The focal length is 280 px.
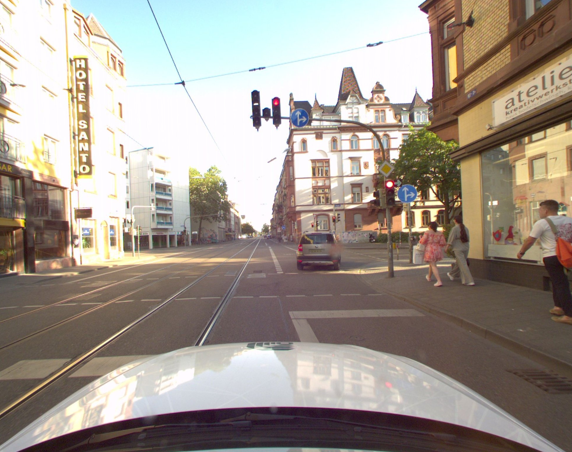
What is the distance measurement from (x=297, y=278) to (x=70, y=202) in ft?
53.1

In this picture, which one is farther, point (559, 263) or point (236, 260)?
point (236, 260)

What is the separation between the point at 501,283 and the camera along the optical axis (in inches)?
274

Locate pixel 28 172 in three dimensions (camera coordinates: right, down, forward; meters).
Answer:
(-13.58, -2.78, 14.16)

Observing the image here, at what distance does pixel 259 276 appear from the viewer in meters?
10.6

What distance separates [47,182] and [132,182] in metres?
39.7

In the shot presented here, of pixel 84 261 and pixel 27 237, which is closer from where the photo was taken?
pixel 27 237

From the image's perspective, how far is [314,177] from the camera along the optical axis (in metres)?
42.8

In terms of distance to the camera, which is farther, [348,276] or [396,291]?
[348,276]

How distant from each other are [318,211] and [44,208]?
32969 millimetres

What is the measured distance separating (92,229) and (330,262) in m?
18.3

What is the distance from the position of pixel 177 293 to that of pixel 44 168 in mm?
13813

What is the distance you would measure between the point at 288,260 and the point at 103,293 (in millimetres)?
10018

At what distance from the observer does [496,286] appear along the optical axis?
6.79 m

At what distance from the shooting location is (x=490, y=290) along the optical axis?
647 cm

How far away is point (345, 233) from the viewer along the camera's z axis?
38455mm

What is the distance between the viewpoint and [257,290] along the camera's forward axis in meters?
7.80

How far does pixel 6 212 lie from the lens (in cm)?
1230

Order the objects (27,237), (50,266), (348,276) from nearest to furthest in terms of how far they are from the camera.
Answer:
(348,276) < (27,237) < (50,266)

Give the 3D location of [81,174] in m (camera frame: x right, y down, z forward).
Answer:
(-13.25, -3.30, 17.58)

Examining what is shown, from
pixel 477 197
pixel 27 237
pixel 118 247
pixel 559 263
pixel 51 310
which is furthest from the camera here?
pixel 118 247

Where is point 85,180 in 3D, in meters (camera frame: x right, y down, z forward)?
(-14.18, -3.18, 19.22)

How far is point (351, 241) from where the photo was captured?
38.4 meters
